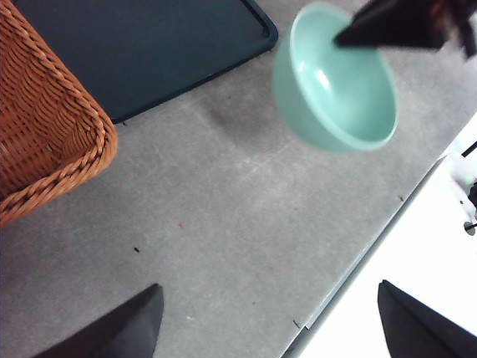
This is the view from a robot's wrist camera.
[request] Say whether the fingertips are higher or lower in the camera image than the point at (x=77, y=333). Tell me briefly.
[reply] In the camera image, the fingertips appear higher than the point at (x=77, y=333).
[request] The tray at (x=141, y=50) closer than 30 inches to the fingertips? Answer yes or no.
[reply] Yes.
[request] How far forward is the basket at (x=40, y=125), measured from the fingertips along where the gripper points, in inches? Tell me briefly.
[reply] About 8.0 inches, forward only.
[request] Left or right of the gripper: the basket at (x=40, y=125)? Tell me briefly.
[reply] From what I can see, left.
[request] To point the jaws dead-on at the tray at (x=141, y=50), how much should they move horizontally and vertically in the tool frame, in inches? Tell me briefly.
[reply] Move the gripper 5.3 inches left and 3.1 inches up.
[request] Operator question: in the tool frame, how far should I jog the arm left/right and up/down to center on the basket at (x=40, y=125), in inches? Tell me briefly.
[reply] You'd move 7.4 inches left and 0.8 inches up.
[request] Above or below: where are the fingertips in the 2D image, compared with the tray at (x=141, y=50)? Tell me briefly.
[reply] In the 2D image, the fingertips are below the tray at (x=141, y=50).
